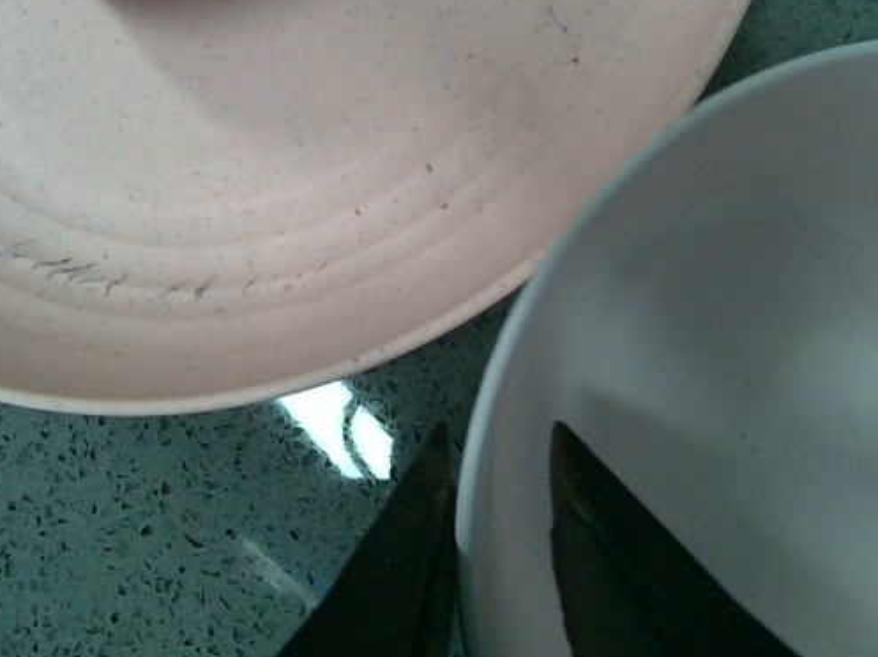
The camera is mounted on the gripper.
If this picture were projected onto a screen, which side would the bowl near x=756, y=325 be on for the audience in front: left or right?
Right.

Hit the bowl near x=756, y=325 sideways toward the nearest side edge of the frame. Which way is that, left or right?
Right.

